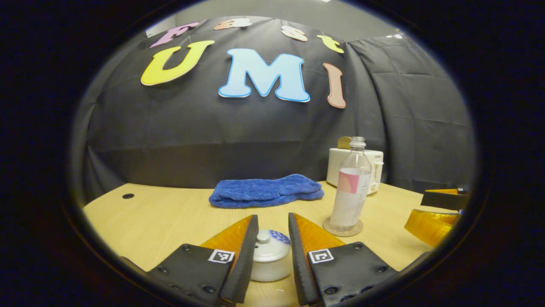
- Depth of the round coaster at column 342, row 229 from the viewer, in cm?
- Its depth is about 21.6 centimetres.
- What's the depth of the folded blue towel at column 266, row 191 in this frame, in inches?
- Roughly 15.7 inches from the viewpoint.
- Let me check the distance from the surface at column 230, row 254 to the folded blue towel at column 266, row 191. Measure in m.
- Best guess: 0.340 metres.
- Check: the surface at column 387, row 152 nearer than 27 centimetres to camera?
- no
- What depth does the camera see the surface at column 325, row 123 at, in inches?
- That's 22.8 inches.
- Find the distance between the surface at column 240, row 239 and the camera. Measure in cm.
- The camera is 8.8 centimetres from the surface at column 240, row 239.
